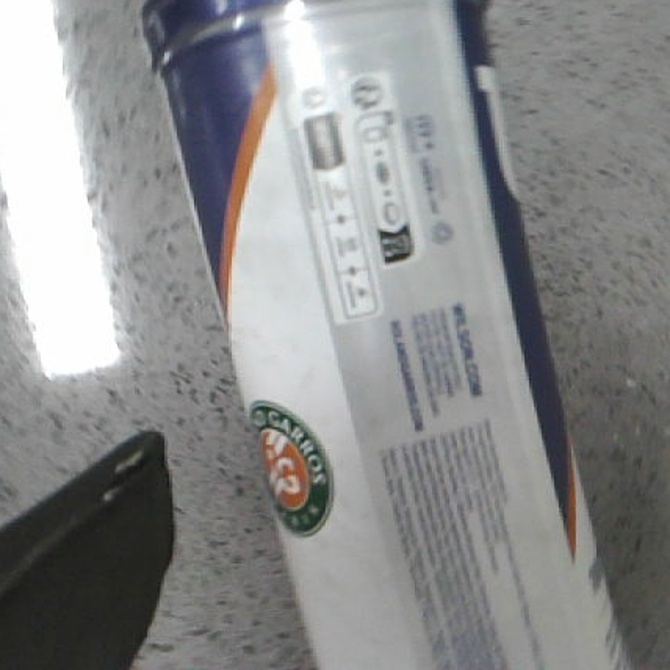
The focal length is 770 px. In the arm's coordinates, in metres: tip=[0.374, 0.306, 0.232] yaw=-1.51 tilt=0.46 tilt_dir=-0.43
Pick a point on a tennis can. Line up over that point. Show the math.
Tennis can: at (323, 60)
Going straight down, the gripper lands at: (447, 487)
Offset right in the image ~ -0.019 m
Offset up in the image ~ 0.060 m
Image right, in the arm's axes = (cos(yaw), sin(yaw)) = (cos(-1.51), sin(-1.51)) = (0.061, -0.998)
Image up, in the arm's axes = (-sin(yaw), cos(yaw)) = (0.998, 0.061)
Move = offset right * image right + offset up * image up = -0.019 * (0.061, -0.998) + 0.060 * (0.998, 0.061) = (0.059, 0.023) m
Goal = tip + move = (0.374, 0.306) + (0.059, 0.023) = (0.433, 0.329) m
Distance to move = sqrt(0.059**2 + 0.023**2) = 0.063 m
Lined up already (within 0.02 m)? 0.063 >= 0.02, so no
